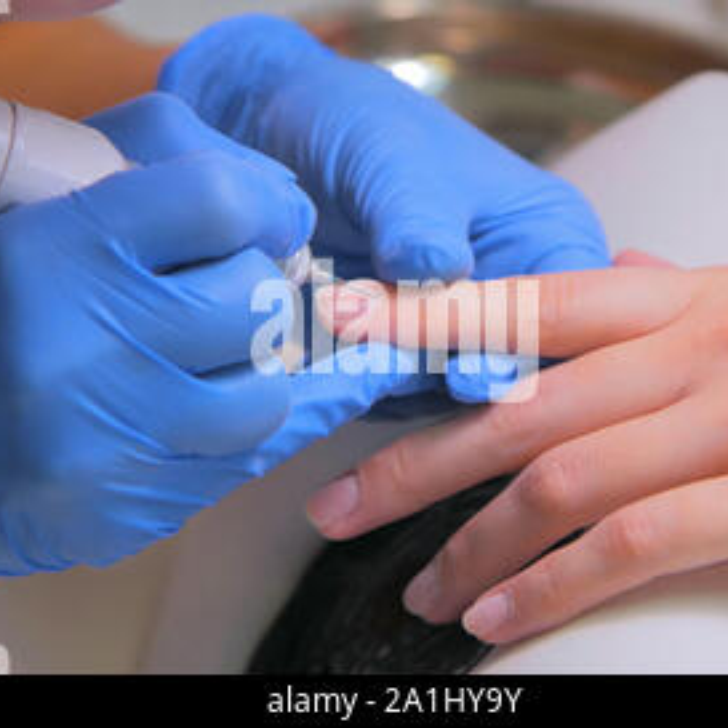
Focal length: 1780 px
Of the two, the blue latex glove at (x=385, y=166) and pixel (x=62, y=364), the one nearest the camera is pixel (x=62, y=364).
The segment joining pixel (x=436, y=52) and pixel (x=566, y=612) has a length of 23 cm.
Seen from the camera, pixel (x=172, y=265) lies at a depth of 33 cm.
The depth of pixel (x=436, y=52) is 52 cm.
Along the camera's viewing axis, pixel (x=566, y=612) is 34 cm out.
